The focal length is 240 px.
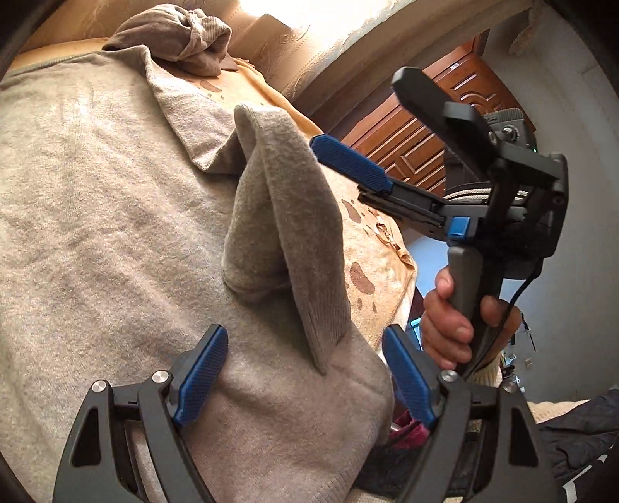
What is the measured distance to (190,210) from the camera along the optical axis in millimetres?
141

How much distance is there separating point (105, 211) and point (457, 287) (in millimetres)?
217

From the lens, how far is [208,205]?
15.0 cm

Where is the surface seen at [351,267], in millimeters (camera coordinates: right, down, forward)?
(54, 5, 269)

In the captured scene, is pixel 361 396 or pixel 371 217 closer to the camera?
pixel 361 396

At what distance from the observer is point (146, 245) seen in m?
0.109

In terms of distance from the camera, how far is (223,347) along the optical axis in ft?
0.349

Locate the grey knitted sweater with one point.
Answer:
[96,186]

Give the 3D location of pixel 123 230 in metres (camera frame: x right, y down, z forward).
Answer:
(-0.100, -0.018, 0.103)

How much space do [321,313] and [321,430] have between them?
76 mm

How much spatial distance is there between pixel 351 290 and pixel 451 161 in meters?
0.164

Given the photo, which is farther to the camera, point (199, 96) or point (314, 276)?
point (199, 96)

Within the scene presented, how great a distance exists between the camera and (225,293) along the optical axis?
0.424 ft

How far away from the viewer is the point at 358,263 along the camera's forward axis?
28.2 cm

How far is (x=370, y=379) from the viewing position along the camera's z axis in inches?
6.75

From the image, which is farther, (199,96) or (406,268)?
(406,268)

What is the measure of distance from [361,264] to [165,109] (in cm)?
27.3

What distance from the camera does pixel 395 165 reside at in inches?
69.86
